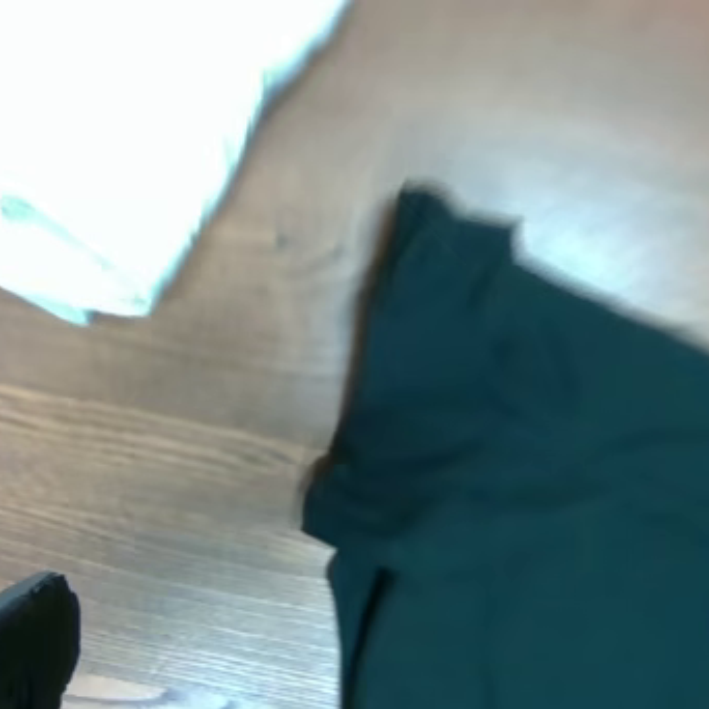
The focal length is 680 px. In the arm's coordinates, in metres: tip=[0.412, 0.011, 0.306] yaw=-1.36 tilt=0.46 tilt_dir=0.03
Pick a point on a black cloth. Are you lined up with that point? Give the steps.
Black cloth: pixel (573, 484)
Spot straight below the gripper: (353, 428)
Error right in the image ≈ 0.138 m
Error up in the image ≈ -0.034 m
Image right, in the arm's axes = (cos(yaw), sin(yaw)) = (cos(-1.36), sin(-1.36)) = (0.209, -0.978)
Image up, in the arm's axes = (-sin(yaw), cos(yaw)) = (0.978, 0.209)
Move = error right × image right + error up × image up = 0.138 × (0.209, -0.978) + (-0.034) × (0.978, 0.209) = (-0.004, -0.142) m
New position = tip + move = (0.412, 0.011) + (-0.004, -0.142) = (0.408, -0.131) m
Distance to move = √((-0.004)² + (-0.142)²) = 0.142 m
Lined up (within 0.02 m)? 0.142 ≥ 0.02, so no
